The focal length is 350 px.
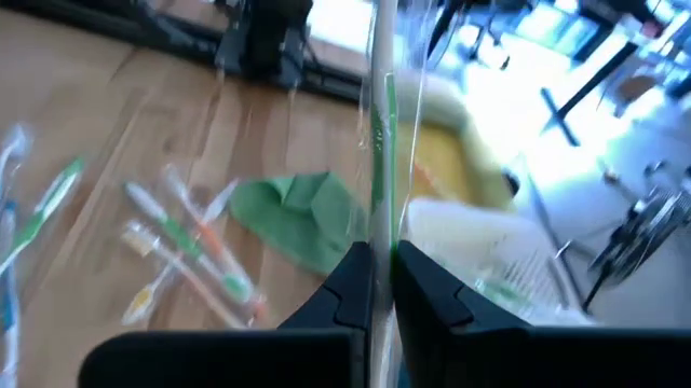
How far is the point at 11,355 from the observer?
9.86 inches

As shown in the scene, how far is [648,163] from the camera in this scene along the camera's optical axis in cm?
300.4

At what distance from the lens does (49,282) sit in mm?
287

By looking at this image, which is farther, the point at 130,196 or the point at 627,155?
the point at 627,155

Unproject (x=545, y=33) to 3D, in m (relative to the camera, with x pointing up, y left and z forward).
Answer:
(1.643, -1.983, 3.557)

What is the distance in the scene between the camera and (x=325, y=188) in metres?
0.436

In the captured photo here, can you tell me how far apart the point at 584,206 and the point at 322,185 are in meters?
2.372

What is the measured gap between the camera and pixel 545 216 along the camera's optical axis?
2032 millimetres

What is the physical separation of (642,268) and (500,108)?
1.384m

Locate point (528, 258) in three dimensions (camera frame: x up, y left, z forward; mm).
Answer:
(-80, -218, 432)

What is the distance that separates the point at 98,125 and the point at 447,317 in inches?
18.07

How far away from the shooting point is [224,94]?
492 millimetres

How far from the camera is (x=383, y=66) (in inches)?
4.02

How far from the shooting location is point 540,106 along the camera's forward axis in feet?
9.618

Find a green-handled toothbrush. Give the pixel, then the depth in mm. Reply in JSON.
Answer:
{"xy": [380, 140], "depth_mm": 103}

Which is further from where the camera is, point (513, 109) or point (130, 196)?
point (513, 109)

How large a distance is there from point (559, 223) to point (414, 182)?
74.58 inches

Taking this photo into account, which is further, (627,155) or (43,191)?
(627,155)
